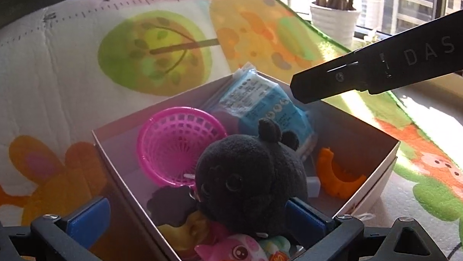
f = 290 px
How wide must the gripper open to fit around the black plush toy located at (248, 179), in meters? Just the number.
0.075
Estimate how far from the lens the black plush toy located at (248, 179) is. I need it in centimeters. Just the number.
16.5
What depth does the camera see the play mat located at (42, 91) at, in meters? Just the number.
0.298
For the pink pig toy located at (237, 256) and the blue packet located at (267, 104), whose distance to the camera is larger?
blue packet
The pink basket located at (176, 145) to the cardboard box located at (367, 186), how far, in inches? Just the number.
6.3
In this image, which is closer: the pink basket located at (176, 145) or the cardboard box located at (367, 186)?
cardboard box
